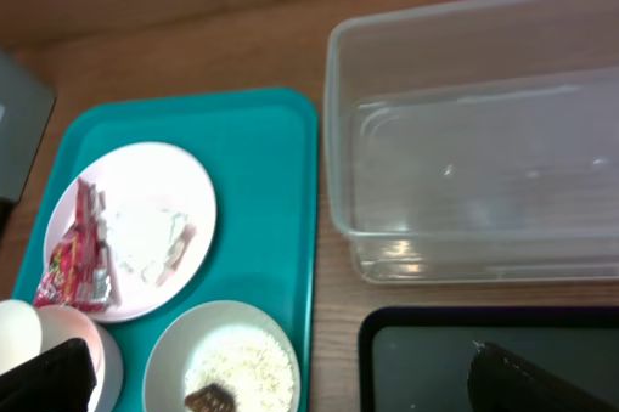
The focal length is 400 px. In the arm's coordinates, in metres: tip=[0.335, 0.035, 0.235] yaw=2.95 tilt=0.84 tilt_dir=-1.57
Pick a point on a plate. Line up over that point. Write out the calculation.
Plate: at (151, 171)
Where the gripper would land: (340, 374)
Offset right in the picture ≈ -0.188 m
Offset up in the picture ≈ 0.199 m
Picture right, in the arm's axes = (cos(yaw), sin(yaw)) = (cos(2.95), sin(2.95)) = (-0.982, 0.190)
Picture up, in the arm's axes = (-sin(yaw), cos(yaw)) = (-0.190, -0.982)
Move = offset right × picture right + offset up × picture up = -0.188 × (-0.982, 0.190) + 0.199 × (-0.190, -0.982) = (0.147, -0.231) m
Target = tip + move = (0.335, 0.035) + (0.147, -0.231) = (0.482, -0.196) m
Length of the move = √(0.147² + (-0.231)²) = 0.274 m
Lined up already (within 0.02 m)? 0.274 ≥ 0.02, so no
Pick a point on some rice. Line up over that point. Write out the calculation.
Rice: at (240, 359)
Where the gripper would land: (340, 374)
Offset right in the picture ≈ -0.080 m
Offset up in the picture ≈ 0.011 m
Picture right, in the arm's axes = (cos(yaw), sin(yaw)) = (cos(2.95), sin(2.95)) = (-0.982, 0.190)
Picture up, in the arm's axes = (-sin(yaw), cos(yaw)) = (-0.190, -0.982)
Move = offset right × picture right + offset up × picture up = -0.080 × (-0.982, 0.190) + 0.011 × (-0.190, -0.982) = (0.076, -0.026) m
Target = tip + move = (0.335, 0.035) + (0.076, -0.026) = (0.411, 0.009) m
Length of the move = √(0.076² + (-0.026)²) = 0.080 m
Lined up already (within 0.02 m)? 0.080 ≥ 0.02, so no
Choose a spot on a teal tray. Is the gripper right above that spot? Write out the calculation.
Teal tray: at (246, 129)
Where the gripper would land: (340, 374)
Offset right in the picture ≈ -0.090 m
Offset up in the picture ≈ 0.246 m
Picture right, in the arm's axes = (cos(yaw), sin(yaw)) = (cos(2.95), sin(2.95)) = (-0.982, 0.190)
Picture up, in the arm's axes = (-sin(yaw), cos(yaw)) = (-0.190, -0.982)
Move = offset right × picture right + offset up × picture up = -0.090 × (-0.982, 0.190) + 0.246 × (-0.190, -0.982) = (0.042, -0.259) m
Target = tip + move = (0.335, 0.035) + (0.042, -0.259) = (0.377, -0.224) m
Length of the move = √(0.042² + (-0.259)²) = 0.262 m
Lined up (within 0.02 m)? 0.262 ≥ 0.02, so no
